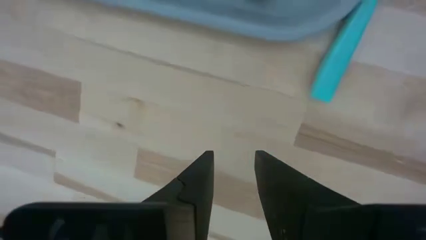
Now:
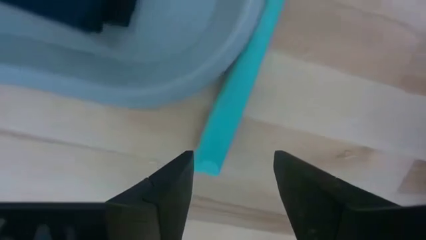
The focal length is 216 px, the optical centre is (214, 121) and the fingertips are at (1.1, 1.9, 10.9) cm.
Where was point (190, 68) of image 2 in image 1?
[320, 13]
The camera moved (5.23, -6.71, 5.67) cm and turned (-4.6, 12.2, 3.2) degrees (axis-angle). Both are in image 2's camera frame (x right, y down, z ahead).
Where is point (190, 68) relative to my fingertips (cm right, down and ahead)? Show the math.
In image 1: (320, 13)
Lens distortion: small
Without the rotation = (320, 13) rotated by (4.6, -12.2, -3.2) degrees = (265, -5)
Disparity in x = 265 - 190 = 75 px
Pixels from centre = 265 - 214 = 51 px
Depth = (focal length * move right - pixels from centre * move ahead) / disparity = (216 * 5.23 - 51 * 5.67) / 75 = (1129.68 - 289.17) / 75 = 840.51 / 75 = 11.2 cm
Right of the camera = (x - centre x) * depth / focal length = (190 - 214) * 11.2 / 216 = -1.2 cm
Down from the camera = (y - centre y) * depth / focal length = (68 - 121) * 11.2 / 216 = -2.7 cm
From the fingertips = (right, down, depth) - fingertips = (-1.2, -2.7, 11.2) - (1.1, 1.9, 10.9) = (-2.3, -4.6, 0.3) cm
Would the fingertips close on that exact spot? no
